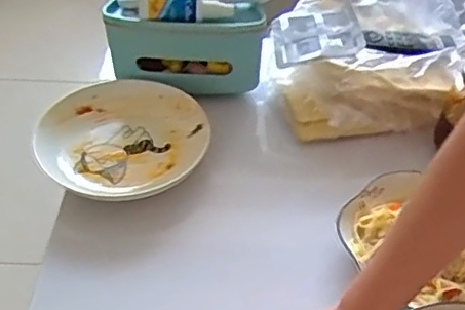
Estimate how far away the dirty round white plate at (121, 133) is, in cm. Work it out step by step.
Edges: (33, 140), (210, 140)
Physical span ≈ 21.4 cm
Span in the image = 210 - 33 = 177 px
Focal length ≈ 580 px
Distance = focal length × physical span / span in the image = 580 × 21.4 / 177 = 70.1 cm
